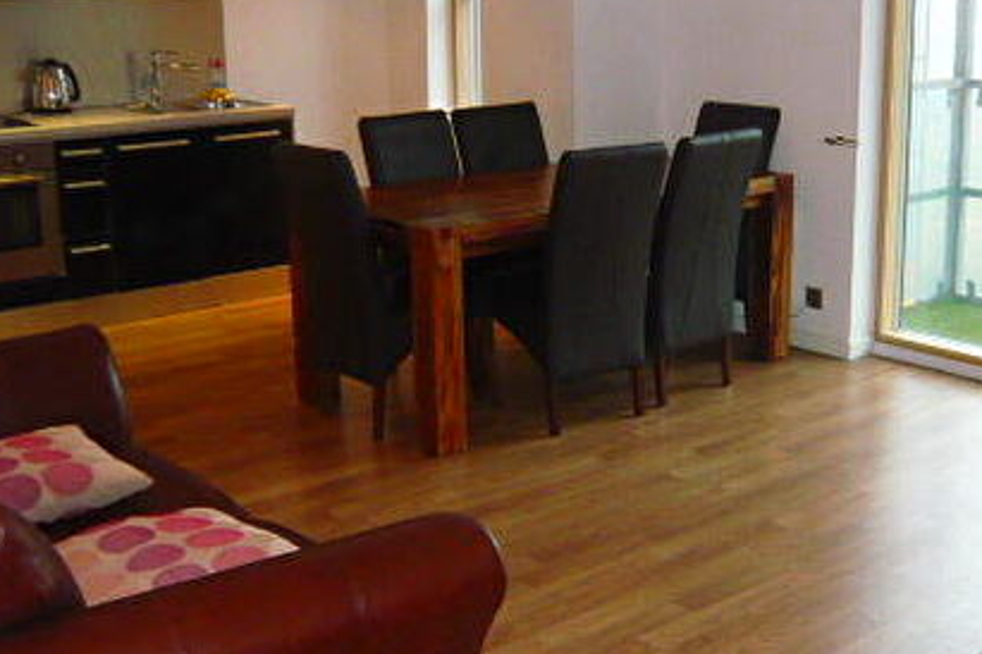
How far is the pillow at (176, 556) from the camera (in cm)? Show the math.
Edges: (78, 590), (287, 538)
True size ≈ 41.7 cm
Size in pixels = sqrt((287 - 78)^2 + (590 - 538)^2) = 215 px
Focal length ≈ 1350 px
Distance = focal length * true size / size in pixels = 1350 * 41.7 / 215 = 261.8 cm
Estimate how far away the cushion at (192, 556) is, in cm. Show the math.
Edges: (77, 588), (283, 534)
True size ≈ 41.1 cm
Size in pixels = sqrt((283 - 77)^2 + (588 - 534)^2) = 213 px
Distance = focal length * true size / size in pixels = 1350 * 41.1 / 213 = 260.5 cm
